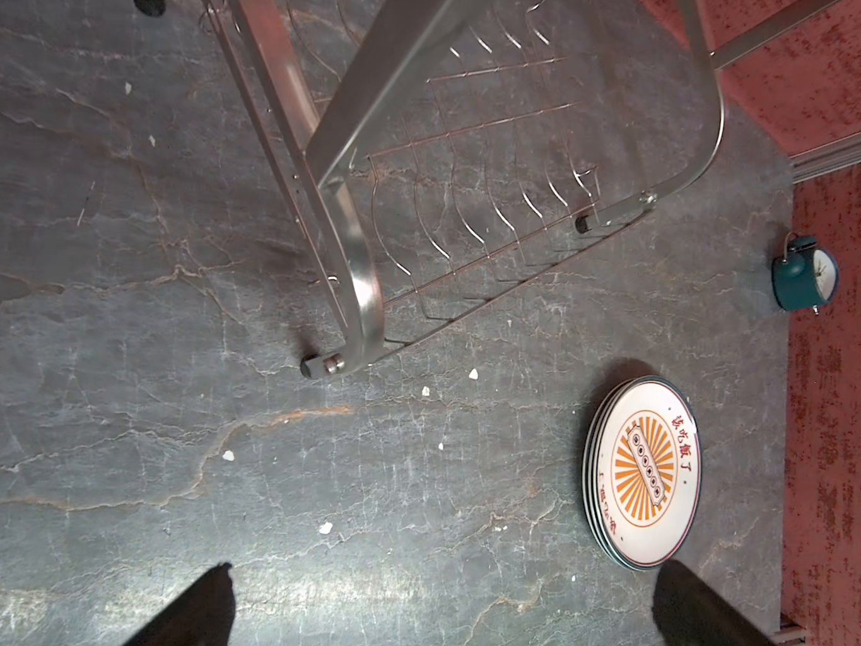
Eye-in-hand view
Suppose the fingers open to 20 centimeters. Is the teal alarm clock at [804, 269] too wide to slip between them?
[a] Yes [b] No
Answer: [b] No
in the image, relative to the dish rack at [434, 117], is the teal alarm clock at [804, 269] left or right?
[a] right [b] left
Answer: [a] right
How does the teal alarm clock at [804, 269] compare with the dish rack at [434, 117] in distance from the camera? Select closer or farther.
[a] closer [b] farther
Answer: [b] farther
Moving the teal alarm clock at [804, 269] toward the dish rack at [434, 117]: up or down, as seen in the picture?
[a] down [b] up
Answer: [b] up
